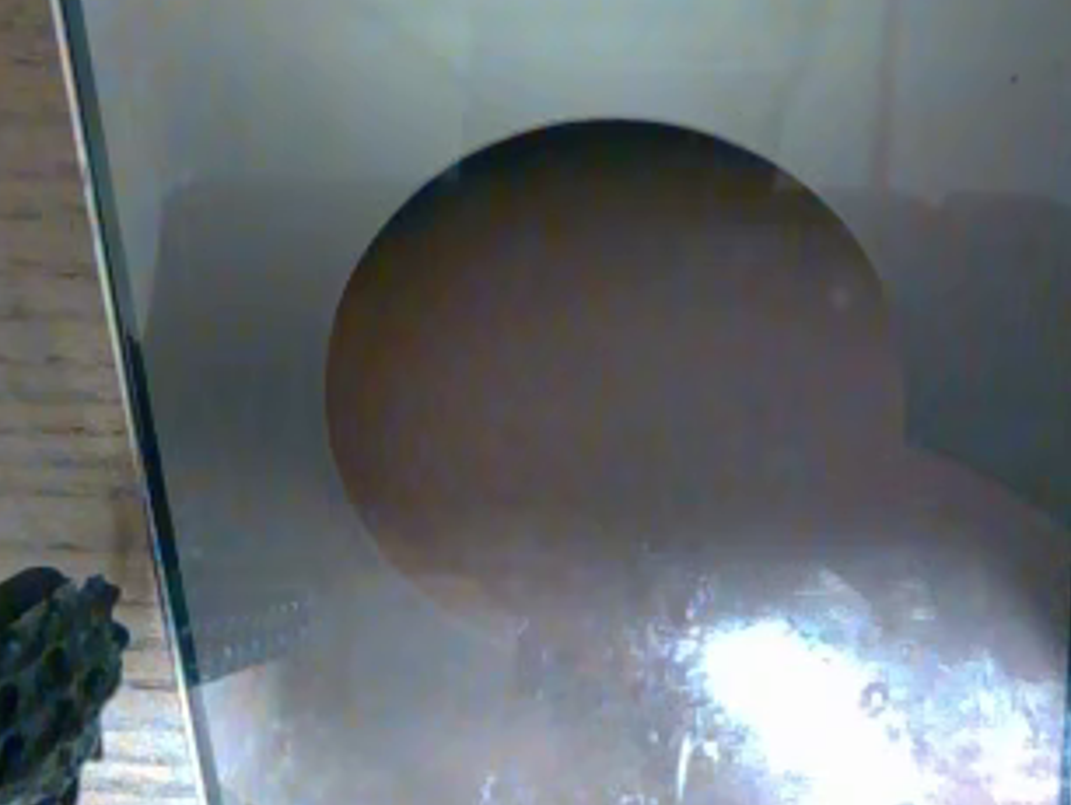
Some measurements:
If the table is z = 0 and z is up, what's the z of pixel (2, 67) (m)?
0.000

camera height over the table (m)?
0.093

